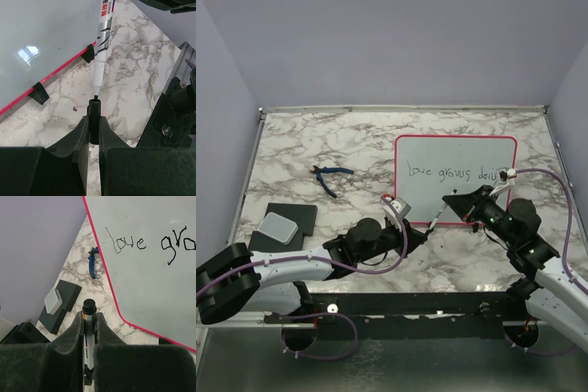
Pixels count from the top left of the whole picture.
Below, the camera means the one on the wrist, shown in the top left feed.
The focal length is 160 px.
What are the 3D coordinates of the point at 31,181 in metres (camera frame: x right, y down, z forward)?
(-0.013, 0.016, 0.031)

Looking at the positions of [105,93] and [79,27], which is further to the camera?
[105,93]

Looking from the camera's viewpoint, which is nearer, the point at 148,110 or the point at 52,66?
the point at 52,66

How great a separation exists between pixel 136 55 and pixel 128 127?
21.1 cm

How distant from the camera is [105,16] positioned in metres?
0.124

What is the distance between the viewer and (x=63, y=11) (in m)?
0.252

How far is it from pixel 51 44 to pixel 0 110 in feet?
0.396

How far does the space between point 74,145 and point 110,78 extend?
28.9 cm

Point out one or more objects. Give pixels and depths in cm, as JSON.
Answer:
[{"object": "marker", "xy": [103, 32], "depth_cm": 12.7}, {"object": "black cap", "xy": [94, 107], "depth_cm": 14.1}]

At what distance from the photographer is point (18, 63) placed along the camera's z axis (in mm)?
217

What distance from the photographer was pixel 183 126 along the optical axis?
1.213 ft

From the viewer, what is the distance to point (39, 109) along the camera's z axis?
0.264 m

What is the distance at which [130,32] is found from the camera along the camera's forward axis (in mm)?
470

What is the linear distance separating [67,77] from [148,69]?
0.234 m

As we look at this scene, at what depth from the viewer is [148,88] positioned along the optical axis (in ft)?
1.321

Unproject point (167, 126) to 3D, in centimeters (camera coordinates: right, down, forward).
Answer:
(16.1, 6.5, 36.4)

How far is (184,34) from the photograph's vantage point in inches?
22.60

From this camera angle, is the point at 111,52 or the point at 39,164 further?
the point at 111,52
